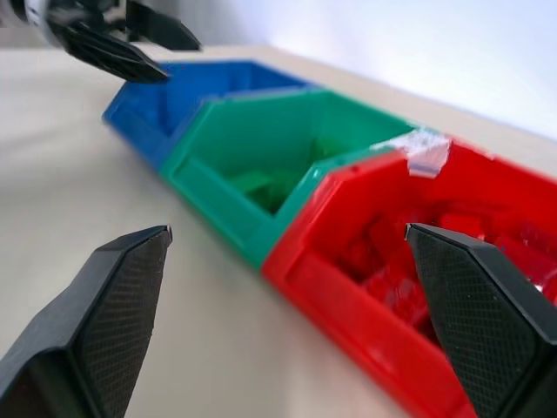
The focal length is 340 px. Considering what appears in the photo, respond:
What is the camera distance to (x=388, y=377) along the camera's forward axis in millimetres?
149

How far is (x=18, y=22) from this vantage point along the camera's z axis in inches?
10.18

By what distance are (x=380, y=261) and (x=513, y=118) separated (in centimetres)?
54.6

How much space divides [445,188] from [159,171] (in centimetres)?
21.1

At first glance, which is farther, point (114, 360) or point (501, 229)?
point (501, 229)

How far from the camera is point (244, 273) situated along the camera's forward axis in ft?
0.726

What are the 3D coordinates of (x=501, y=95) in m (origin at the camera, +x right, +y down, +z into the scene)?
(0.392, -0.193, 0.587)

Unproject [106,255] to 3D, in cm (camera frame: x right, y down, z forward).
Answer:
(-3.6, 1.0, 7.3)

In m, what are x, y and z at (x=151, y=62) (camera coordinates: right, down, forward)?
(-0.091, -0.108, 0.254)

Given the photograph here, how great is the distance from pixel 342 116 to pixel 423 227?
238mm

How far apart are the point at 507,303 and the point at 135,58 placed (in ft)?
0.872

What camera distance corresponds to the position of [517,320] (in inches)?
2.34

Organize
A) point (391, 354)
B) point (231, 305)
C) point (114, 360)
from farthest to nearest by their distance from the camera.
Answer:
point (231, 305) > point (391, 354) > point (114, 360)

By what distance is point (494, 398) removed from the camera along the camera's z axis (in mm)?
65

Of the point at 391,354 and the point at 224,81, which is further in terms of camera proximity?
the point at 224,81

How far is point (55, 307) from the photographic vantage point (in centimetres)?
6.1

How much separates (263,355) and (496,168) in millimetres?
201

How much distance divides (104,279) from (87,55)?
0.811ft

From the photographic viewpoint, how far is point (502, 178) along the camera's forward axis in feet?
0.774

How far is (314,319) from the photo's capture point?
0.573ft

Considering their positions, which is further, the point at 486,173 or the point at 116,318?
the point at 486,173

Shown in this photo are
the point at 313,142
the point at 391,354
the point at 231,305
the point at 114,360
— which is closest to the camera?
the point at 114,360

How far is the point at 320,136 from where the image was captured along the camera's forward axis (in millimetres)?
334
